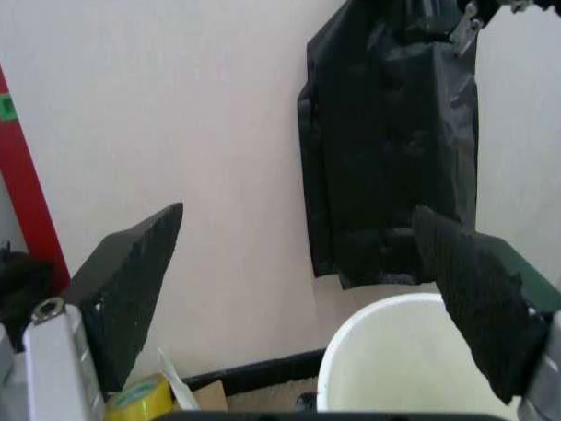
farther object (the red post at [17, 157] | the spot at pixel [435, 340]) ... the red post at [17, 157]
